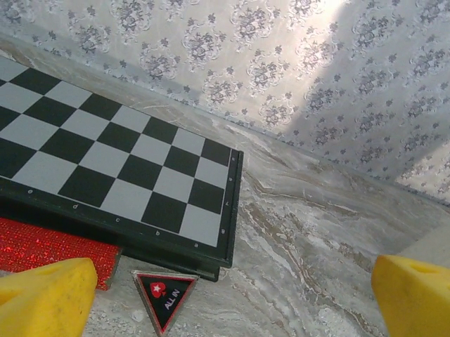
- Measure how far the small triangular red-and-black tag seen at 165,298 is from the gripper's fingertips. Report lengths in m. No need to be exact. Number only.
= 0.20
